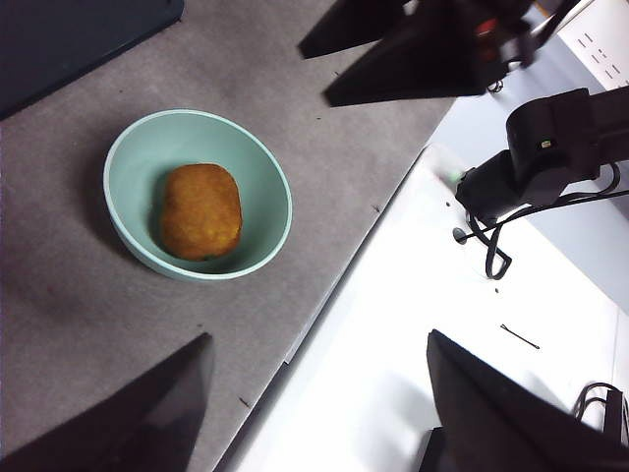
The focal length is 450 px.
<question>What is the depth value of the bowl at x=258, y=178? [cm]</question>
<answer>That's 32.8 centimeters.</answer>
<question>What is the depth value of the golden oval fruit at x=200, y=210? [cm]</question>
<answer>That's 29.1 centimeters.</answer>
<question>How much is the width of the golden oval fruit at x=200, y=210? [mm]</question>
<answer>52 millimeters</answer>
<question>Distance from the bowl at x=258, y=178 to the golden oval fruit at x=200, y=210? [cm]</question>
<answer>They're about 5.6 centimeters apart.</answer>
